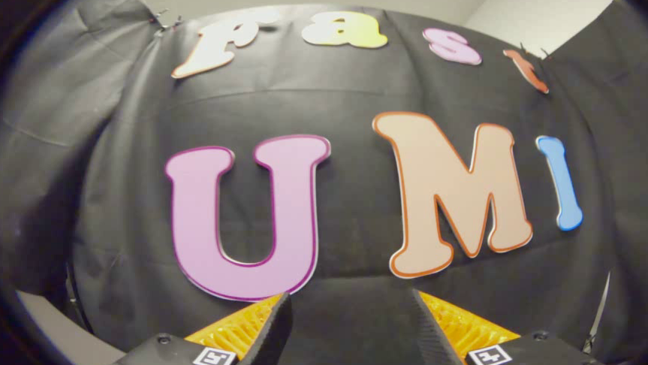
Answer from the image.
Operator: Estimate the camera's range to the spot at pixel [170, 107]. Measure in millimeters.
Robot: Looks like 436 mm.
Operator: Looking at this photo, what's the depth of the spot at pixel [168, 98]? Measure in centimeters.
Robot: 44.7 cm or so.
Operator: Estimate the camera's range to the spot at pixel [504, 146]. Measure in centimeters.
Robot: That's 38.5 cm.
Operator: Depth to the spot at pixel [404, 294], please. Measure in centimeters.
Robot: It's about 31.1 cm away.
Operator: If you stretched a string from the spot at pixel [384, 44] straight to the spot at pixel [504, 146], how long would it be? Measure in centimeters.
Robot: It's about 38.0 cm.
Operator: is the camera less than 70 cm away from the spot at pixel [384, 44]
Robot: yep
